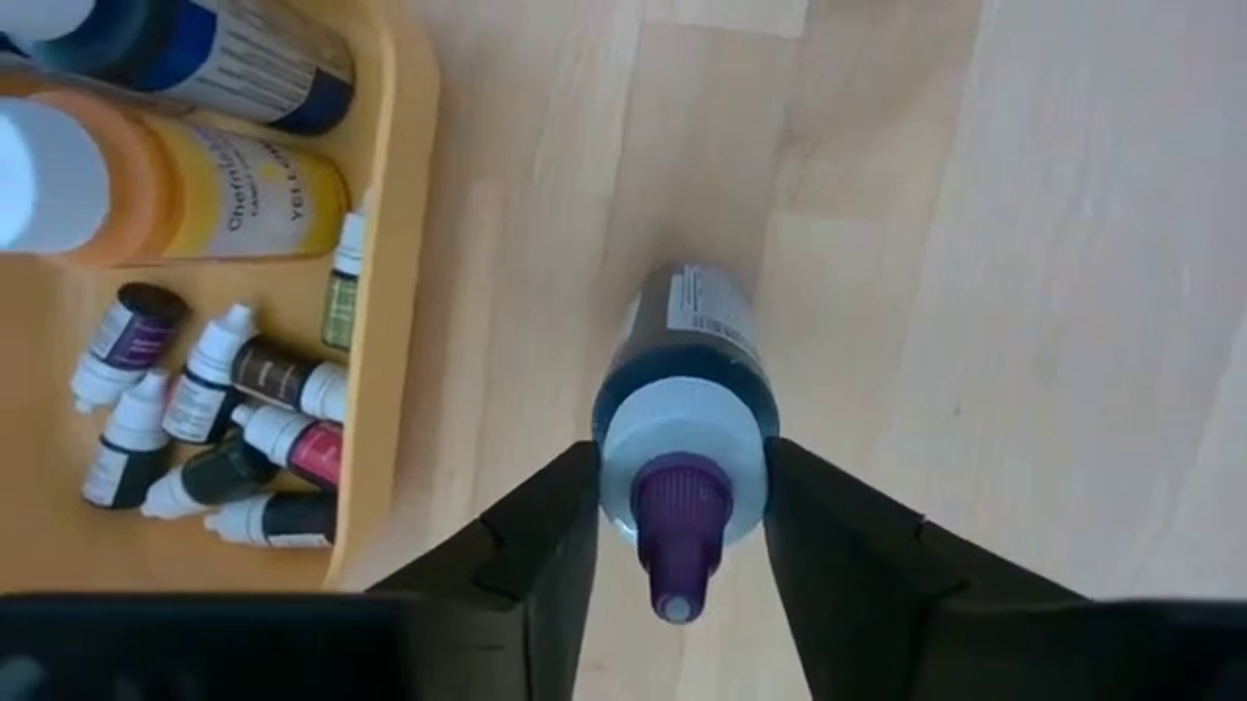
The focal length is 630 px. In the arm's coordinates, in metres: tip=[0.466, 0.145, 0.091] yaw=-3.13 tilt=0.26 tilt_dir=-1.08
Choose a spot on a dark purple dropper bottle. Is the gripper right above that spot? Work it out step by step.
Dark purple dropper bottle: at (682, 487)
Spot straight below the gripper: (687, 465)
Offset right in the image ≈ 0.000 m
Offset up in the image ≈ 0.002 m
Image right, in the arm's axes = (cos(yaw), sin(yaw)) = (cos(-3.13), sin(-3.13)) = (-1.000, -0.012)
Image up, in the arm's axes = (-sin(yaw), cos(yaw)) = (0.012, -1.000)
Move = offset right × image right + offset up × image up = 0.000 × (-1.000, -0.012) + 0.002 × (0.012, -1.000) = (0.000, -0.002) m
Goal = tip + move = (0.466, 0.145) + (0.000, -0.002) = (0.466, 0.143) m
Length of the move = √(0.000² + (-0.002)²) = 0.002 m
Lined up (within 0.02 m)? 0.002 < 0.02, so yes
